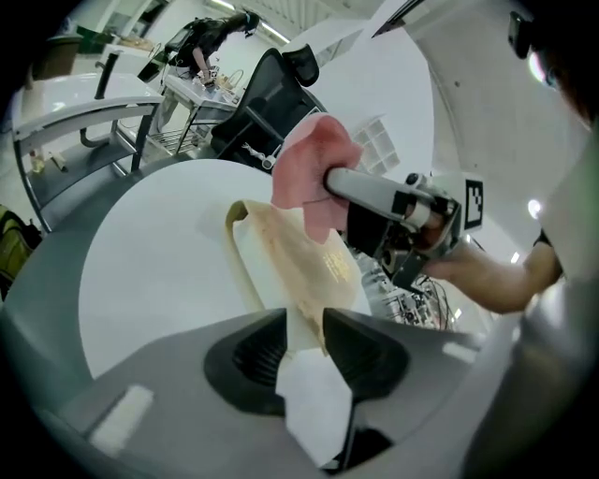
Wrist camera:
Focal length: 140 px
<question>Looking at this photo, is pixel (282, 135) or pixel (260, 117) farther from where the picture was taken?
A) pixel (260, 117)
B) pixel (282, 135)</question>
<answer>B</answer>
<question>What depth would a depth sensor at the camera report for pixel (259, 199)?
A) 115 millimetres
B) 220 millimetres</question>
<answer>B</answer>
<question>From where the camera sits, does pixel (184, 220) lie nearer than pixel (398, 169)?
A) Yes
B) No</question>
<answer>A</answer>
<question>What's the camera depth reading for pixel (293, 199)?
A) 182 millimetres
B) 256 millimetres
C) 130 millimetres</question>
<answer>C</answer>
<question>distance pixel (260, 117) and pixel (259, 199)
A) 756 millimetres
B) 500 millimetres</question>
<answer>B</answer>
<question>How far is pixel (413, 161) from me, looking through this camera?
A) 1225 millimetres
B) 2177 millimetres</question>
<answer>B</answer>
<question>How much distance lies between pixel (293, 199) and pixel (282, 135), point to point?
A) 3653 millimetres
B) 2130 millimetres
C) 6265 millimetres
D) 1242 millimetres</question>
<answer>D</answer>
